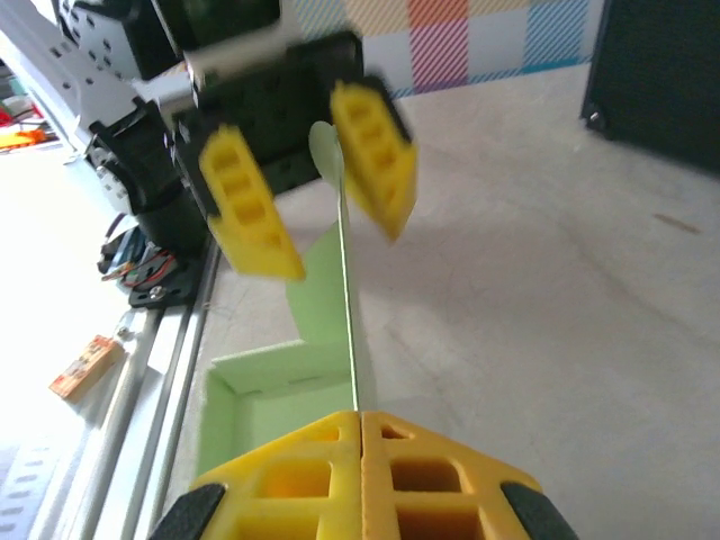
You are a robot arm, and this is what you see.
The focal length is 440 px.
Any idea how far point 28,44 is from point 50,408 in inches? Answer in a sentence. Measured in 3D, the distance from point 28,44 to point 50,408 is 11.9 inches.
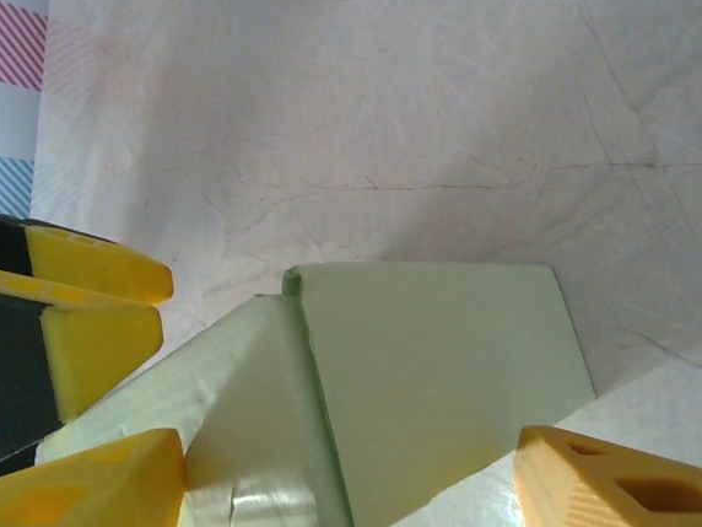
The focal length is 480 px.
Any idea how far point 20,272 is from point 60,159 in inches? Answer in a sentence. Measured in 3D, the distance from point 20,272 to point 60,159 is 13.7 inches.
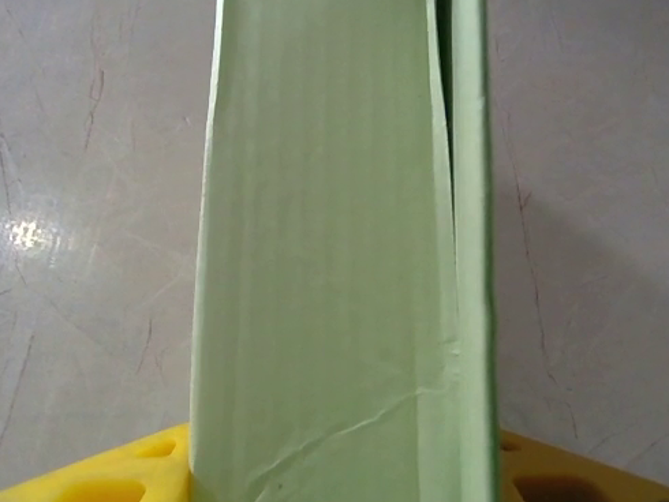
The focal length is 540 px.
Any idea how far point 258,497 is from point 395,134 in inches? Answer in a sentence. Measured in 3D, the distance from point 258,497 to point 395,134 is 2.2 inches.
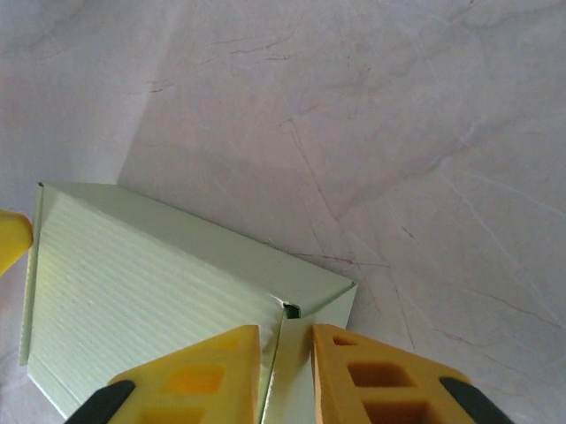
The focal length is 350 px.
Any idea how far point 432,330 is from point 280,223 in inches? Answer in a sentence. Measured in 3D, the distance from point 432,330 to point 280,223 is 2.6 inches.
